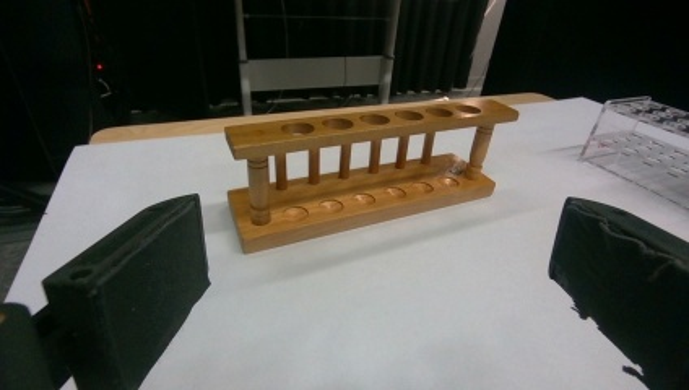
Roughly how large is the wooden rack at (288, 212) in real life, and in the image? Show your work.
Physical span ~ 23.4 cm
Opposite edges: (228, 191), (488, 147)
Span in the image = sqrt((488 - 228)**2 + (191 - 147)**2) = 264 px
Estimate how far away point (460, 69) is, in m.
2.602
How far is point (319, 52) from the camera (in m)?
2.082
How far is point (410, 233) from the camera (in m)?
0.290
